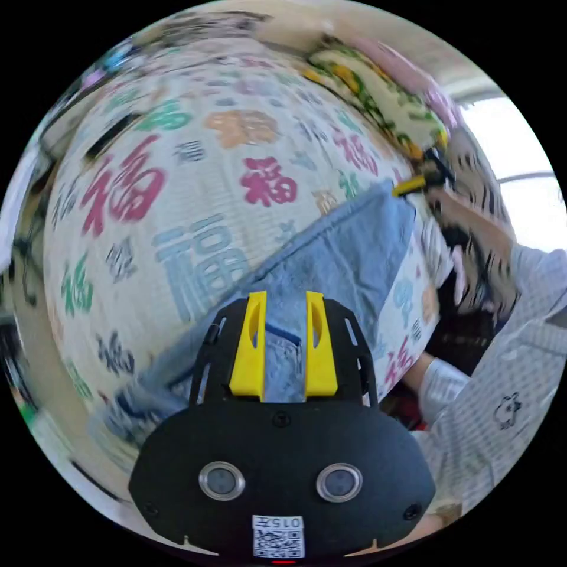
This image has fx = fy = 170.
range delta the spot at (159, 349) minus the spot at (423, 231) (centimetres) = -38
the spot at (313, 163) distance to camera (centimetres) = 35
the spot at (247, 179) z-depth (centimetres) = 28
